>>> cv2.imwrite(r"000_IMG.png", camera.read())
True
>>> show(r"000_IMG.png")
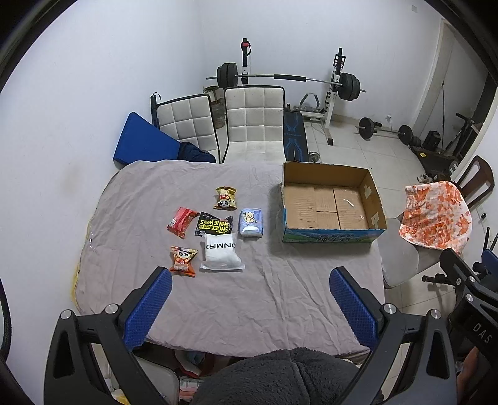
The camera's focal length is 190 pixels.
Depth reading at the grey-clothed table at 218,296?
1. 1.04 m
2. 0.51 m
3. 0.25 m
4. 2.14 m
2
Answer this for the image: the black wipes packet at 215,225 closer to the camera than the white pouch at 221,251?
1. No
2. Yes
1
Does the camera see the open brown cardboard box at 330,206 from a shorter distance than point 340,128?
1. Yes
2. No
1
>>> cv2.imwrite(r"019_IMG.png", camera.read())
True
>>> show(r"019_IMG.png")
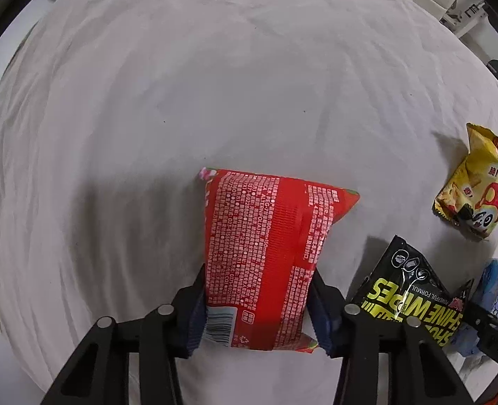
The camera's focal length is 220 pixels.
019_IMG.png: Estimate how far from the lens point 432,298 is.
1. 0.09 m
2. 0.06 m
1
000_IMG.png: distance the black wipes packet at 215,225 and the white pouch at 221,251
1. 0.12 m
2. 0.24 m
1
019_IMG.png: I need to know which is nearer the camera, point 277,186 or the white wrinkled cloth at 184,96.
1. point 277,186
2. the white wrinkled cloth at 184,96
1
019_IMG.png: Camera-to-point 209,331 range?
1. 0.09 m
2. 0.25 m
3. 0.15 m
1
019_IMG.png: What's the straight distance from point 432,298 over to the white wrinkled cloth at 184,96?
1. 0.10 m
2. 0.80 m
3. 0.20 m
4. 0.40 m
3
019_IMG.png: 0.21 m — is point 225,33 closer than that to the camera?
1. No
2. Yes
2
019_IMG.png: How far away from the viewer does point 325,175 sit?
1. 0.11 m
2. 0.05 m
1
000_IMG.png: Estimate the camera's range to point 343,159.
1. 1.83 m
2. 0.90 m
1
